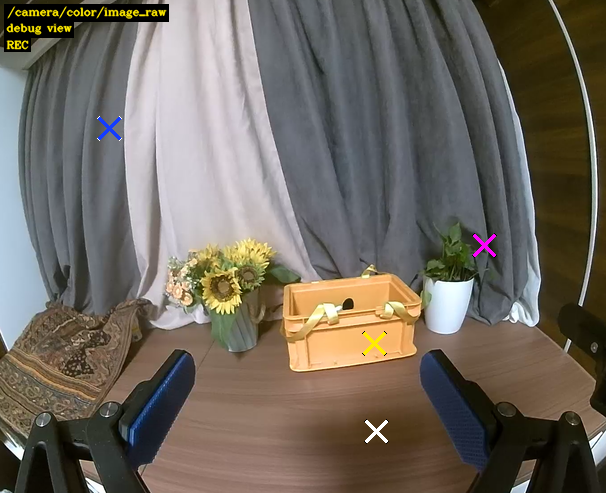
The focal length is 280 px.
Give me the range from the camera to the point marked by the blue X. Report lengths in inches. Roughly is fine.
26 inches
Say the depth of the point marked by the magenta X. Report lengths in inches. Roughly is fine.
25 inches
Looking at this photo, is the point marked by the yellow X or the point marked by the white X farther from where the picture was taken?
the point marked by the yellow X
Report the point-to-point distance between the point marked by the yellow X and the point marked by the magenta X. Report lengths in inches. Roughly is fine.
17 inches
